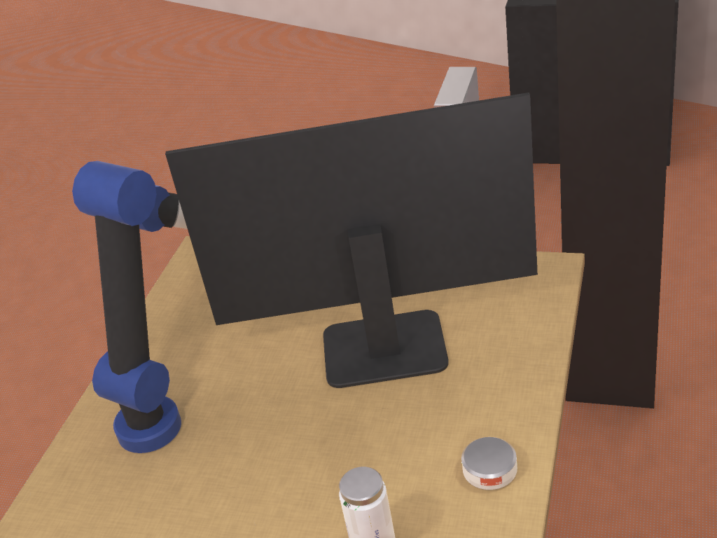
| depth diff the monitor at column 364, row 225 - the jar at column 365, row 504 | 0.28 metres |
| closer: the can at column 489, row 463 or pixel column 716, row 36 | the can at column 489, row 463 |
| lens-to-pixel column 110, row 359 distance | 1.65 metres |
